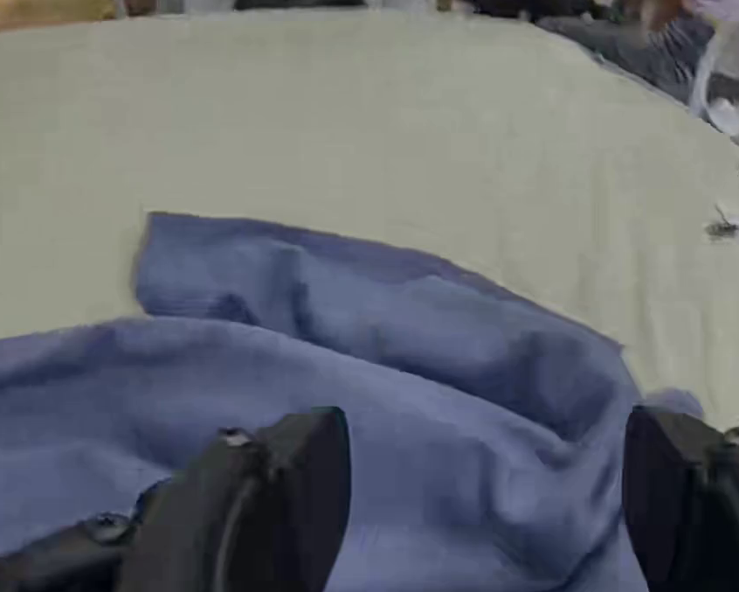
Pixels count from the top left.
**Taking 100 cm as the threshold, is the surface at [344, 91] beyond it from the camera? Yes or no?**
No.

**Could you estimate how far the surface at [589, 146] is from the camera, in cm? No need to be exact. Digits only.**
56

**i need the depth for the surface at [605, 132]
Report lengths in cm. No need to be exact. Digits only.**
61

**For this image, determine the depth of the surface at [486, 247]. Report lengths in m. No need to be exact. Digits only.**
0.40

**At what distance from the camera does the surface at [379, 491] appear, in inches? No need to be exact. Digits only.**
9

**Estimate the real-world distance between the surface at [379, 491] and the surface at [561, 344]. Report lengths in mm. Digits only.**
129

